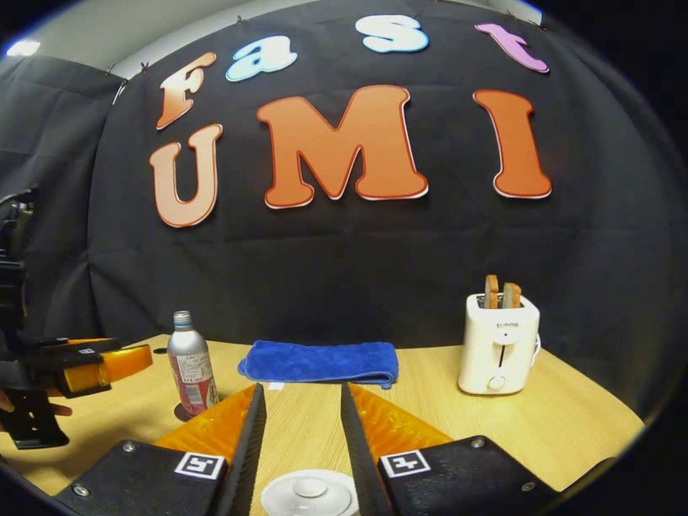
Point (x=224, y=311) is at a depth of 62 centimeters.
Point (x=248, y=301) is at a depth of 60 centimeters.
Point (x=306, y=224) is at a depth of 56 centimeters.
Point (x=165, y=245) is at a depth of 62 centimeters.
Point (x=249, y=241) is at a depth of 58 centimeters.
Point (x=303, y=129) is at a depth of 54 centimeters.
